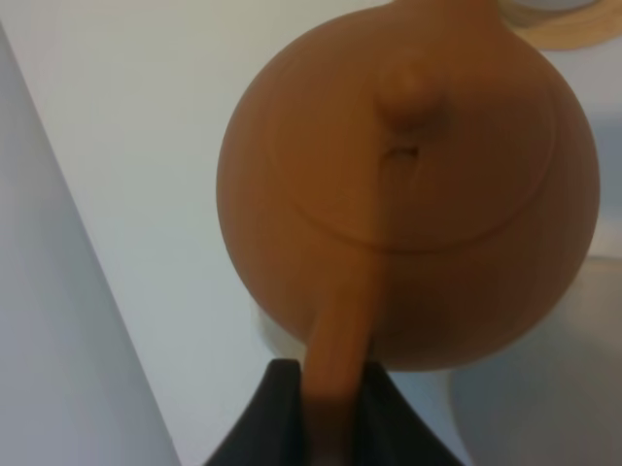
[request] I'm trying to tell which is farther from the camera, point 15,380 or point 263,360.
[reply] point 15,380
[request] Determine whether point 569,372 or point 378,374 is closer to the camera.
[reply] point 378,374
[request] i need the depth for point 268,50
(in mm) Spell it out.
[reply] two hundred sixty-six millimetres
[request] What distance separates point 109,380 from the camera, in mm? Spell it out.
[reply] four hundred sixteen millimetres
